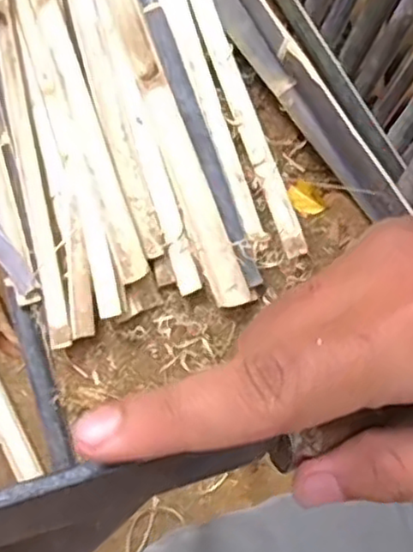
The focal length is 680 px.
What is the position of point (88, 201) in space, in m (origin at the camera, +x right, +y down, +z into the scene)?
(-0.159, -0.099, 0.970)

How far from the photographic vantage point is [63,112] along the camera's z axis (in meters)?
1.032

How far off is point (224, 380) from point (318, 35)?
903 mm

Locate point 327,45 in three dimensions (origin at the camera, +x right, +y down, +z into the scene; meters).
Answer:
(0.174, -0.321, 0.977)

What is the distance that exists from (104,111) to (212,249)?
0.899 feet

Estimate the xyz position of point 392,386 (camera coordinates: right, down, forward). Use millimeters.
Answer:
(47, 28, 167)

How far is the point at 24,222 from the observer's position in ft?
3.215

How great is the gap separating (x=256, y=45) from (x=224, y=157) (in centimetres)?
18.3

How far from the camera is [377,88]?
95.4 cm

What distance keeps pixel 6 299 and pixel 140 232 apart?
20.4 centimetres

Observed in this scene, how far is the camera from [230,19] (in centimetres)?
103.9

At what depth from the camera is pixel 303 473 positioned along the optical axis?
0.618ft

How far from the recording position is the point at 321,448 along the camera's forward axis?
0.617 ft

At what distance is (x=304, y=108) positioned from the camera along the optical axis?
0.958m

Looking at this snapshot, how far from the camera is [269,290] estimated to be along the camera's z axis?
904mm

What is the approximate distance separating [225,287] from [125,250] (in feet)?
0.486

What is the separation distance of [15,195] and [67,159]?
8.8 cm

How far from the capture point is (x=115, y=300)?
91.9cm
